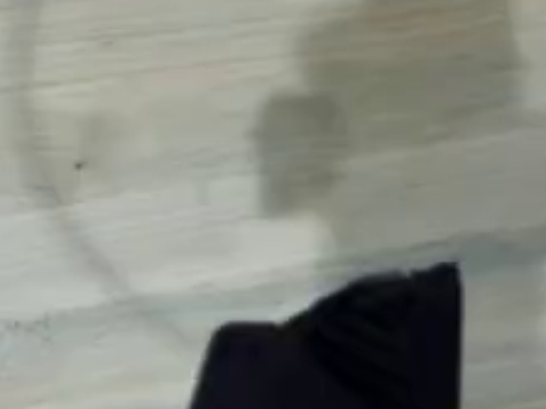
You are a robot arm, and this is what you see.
Prompt: Tell me the distance from the viewpoint to point (3, 150). [cm]
Response: About 41.3 centimetres

Prompt: What depth does the camera see point (483, 292) at? [cm]
Response: About 41.8 centimetres

Prompt: Could you estimate how far point (201, 206) is from the camera? [cm]
Response: About 41.5 centimetres

Prompt: How far does the camera sit from point (162, 89)? [cm]
Response: About 40.3 centimetres

Prompt: how far is it point (265, 13) to point (483, 292)
[cm]
Response: About 16.3 centimetres

Prompt: Depth of point (243, 91) from the viewer? [cm]
Response: About 40.1 centimetres

Prompt: depth of point (99, 13)
[cm]
Response: About 39.7 centimetres

Prompt: At what distance from the camera does point (265, 13) appear? [cm]
Response: About 39.3 centimetres

